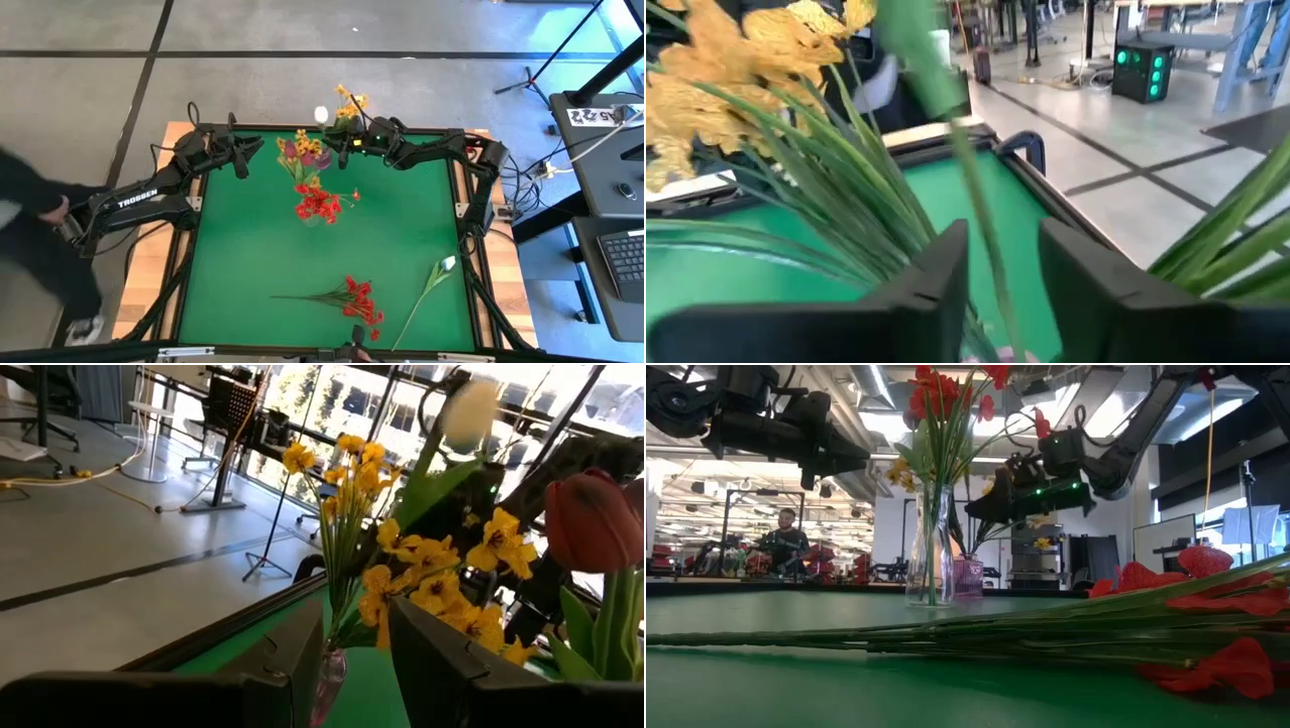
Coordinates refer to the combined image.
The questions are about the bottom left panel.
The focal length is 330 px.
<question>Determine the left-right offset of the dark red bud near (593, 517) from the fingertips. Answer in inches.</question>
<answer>4.3 right</answer>
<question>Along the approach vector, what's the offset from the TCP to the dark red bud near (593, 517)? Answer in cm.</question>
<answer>4.3</answer>
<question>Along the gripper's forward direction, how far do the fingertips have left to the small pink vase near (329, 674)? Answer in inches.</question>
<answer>6.3</answer>
